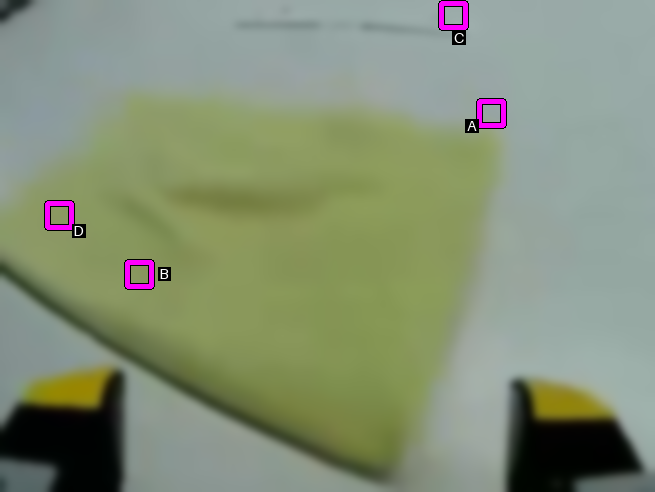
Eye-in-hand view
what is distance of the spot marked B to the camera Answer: 239 mm
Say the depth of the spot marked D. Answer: 286 mm
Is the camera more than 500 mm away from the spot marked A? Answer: no
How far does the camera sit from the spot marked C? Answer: 409 mm
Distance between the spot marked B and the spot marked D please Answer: 115 mm
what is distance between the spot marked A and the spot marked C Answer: 203 mm
